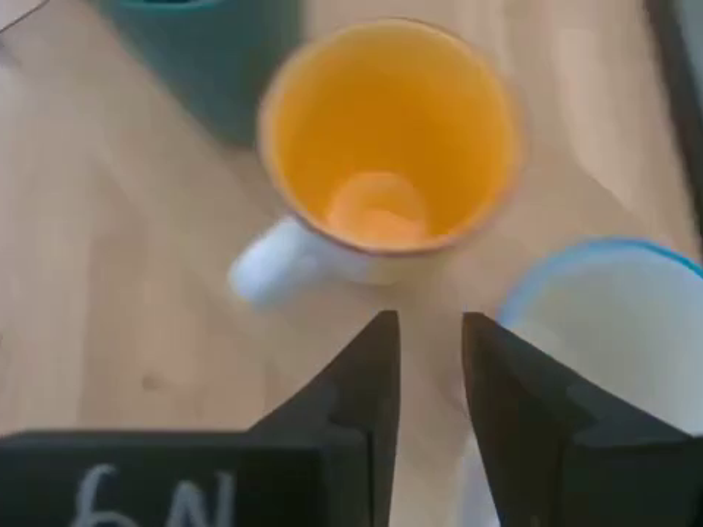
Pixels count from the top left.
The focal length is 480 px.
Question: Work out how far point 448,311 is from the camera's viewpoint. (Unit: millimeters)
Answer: 241

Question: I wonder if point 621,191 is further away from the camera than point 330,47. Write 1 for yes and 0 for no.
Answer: 1

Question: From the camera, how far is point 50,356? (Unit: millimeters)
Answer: 376

